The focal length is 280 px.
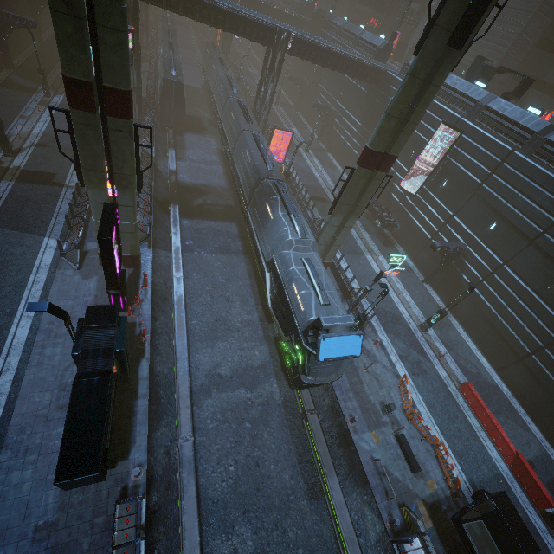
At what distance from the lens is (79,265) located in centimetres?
1638

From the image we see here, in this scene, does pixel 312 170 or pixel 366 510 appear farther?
pixel 312 170

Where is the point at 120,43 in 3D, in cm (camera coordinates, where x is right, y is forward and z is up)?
(-546, 969, 816)

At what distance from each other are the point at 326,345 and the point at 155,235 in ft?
49.8

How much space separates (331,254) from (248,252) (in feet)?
23.2

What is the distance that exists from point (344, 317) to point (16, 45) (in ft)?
157

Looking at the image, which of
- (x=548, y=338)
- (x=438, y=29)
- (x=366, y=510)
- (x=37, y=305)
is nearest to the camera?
(x=37, y=305)

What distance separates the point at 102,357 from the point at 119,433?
3.98 meters

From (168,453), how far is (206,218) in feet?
59.5

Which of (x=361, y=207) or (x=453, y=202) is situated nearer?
(x=361, y=207)

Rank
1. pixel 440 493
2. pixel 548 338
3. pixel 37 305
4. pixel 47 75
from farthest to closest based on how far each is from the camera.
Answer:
pixel 47 75 → pixel 548 338 → pixel 440 493 → pixel 37 305

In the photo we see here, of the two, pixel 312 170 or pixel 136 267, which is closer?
pixel 136 267

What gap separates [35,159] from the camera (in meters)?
21.5

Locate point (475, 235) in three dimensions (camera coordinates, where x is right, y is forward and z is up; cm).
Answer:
(1660, 2314, 343)

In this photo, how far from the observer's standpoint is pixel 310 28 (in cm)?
4853

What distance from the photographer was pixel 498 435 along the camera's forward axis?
17188 millimetres

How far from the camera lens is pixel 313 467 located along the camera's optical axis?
564 inches

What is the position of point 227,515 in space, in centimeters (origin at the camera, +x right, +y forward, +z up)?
(-217, 1206, -1039)

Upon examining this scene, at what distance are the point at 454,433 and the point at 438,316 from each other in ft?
26.0

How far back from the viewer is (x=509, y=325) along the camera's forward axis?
2092 cm

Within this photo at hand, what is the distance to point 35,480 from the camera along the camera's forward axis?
10219mm

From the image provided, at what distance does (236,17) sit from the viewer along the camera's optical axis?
2525cm

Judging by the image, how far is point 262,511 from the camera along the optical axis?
493 inches
